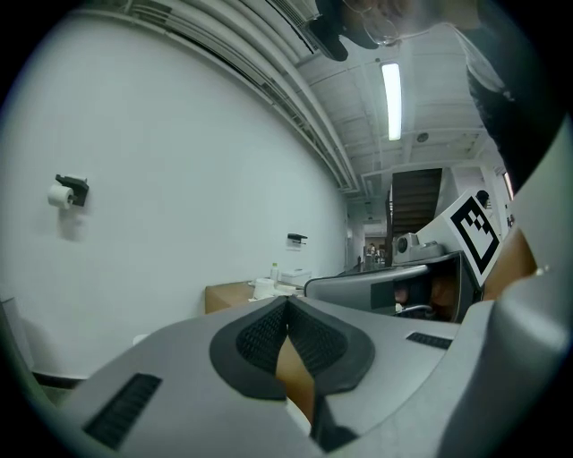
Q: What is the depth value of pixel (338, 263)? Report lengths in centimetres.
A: 303.8
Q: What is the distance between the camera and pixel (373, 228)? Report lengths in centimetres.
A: 379.3
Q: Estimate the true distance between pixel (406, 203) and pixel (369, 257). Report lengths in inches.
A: 72.5
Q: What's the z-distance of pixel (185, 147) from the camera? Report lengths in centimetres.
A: 65.7
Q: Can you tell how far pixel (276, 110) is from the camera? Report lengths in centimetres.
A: 139.2
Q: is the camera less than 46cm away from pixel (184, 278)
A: No.
